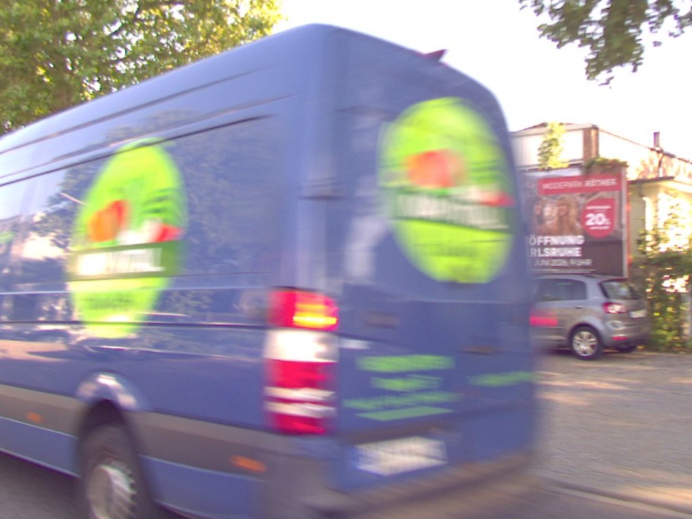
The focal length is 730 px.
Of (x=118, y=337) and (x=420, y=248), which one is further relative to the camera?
(x=118, y=337)

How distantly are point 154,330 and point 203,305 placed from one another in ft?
1.16

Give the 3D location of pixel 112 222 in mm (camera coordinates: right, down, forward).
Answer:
(-1257, -194, 4061)

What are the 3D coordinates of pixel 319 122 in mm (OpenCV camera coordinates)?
(-103, -535, 2943)

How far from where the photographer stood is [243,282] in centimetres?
314

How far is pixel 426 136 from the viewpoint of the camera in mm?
2551

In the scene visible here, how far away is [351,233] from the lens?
2699 millimetres

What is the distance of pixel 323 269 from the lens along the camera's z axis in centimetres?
277

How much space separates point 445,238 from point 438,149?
12.6 inches

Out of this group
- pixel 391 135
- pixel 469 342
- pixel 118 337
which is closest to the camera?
pixel 469 342

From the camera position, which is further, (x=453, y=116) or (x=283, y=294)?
(x=283, y=294)

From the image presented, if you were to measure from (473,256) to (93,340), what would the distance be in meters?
2.40

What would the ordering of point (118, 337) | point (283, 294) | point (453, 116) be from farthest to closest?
point (118, 337), point (283, 294), point (453, 116)

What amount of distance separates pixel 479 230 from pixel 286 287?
0.89 metres

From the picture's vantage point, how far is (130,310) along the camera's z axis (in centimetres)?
372

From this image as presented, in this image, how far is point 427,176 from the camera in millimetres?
2488

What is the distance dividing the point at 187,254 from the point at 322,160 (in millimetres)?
937

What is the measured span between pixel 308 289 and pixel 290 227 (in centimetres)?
28

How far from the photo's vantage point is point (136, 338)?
11.9 ft

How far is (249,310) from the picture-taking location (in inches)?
122

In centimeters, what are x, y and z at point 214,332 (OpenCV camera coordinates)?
(-57, 31, 321)

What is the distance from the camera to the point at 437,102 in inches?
100

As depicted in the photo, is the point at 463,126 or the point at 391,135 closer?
the point at 463,126
